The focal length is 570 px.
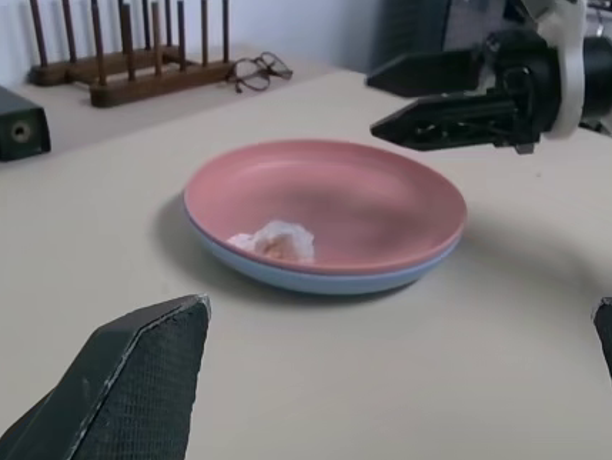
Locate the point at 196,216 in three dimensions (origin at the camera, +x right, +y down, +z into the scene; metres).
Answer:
(-0.070, -0.008, 0.365)

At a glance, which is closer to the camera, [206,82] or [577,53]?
[577,53]

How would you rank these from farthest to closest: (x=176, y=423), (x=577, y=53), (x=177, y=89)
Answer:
(x=177, y=89), (x=577, y=53), (x=176, y=423)

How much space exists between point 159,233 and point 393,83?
18.3cm

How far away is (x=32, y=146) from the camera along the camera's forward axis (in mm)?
485

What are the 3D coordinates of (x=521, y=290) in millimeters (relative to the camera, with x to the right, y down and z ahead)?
(140, 40, 352)

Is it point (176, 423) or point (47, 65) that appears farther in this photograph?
point (47, 65)

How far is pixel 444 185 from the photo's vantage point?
1.314ft

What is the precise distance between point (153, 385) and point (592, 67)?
30.9 cm

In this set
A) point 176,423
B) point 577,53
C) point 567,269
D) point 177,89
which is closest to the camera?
point 176,423

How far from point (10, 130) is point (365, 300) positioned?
0.334 m

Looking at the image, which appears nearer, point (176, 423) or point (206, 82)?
point (176, 423)

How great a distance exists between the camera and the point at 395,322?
31.6 cm

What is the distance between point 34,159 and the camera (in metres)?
0.483

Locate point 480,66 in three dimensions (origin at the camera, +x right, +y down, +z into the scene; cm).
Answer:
(10.6, -10.0, 33.8)

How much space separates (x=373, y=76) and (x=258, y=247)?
13.6 cm

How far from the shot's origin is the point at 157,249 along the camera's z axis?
361mm

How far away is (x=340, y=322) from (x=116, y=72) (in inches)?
21.12

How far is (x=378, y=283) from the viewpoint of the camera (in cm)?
31.9

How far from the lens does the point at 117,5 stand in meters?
0.762

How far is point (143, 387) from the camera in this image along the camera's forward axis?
7.4 cm

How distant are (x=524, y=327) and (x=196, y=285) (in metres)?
0.195

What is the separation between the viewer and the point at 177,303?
9.3cm
